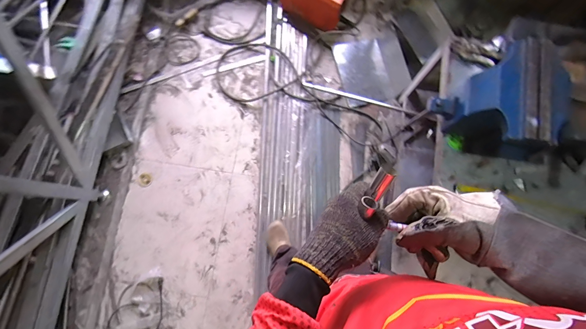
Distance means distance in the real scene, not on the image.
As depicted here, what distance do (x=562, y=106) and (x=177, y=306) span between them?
151.0 cm

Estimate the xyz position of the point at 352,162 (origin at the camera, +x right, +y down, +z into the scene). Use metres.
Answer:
(0.287, -0.010, 1.390)

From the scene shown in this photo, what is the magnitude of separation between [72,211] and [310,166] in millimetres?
1025

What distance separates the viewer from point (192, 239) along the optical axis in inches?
52.31

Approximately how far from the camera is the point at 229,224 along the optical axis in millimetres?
1343

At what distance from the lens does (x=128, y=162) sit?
4.566 ft

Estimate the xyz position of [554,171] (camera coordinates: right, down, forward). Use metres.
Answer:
(0.770, 0.021, 0.847)

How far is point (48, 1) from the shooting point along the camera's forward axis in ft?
4.41

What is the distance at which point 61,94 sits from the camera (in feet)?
4.18

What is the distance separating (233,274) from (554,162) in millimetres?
1242

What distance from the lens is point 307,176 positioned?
1365 millimetres

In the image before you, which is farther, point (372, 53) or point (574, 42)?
point (372, 53)

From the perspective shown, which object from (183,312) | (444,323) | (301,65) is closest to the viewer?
(444,323)

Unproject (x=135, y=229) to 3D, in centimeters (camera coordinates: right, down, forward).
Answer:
(-73.3, 30.4, 133.7)

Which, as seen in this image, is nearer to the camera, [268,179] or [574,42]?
[574,42]

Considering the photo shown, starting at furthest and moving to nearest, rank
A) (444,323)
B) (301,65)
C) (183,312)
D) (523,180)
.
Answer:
(301,65), (183,312), (523,180), (444,323)

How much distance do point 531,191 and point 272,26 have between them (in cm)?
131.7

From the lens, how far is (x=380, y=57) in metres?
1.46

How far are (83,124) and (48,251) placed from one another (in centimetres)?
54.8

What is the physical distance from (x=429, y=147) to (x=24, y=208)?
1833mm

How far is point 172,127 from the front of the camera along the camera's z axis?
1425 mm

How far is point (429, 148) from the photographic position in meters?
1.23

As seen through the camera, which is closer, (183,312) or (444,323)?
(444,323)
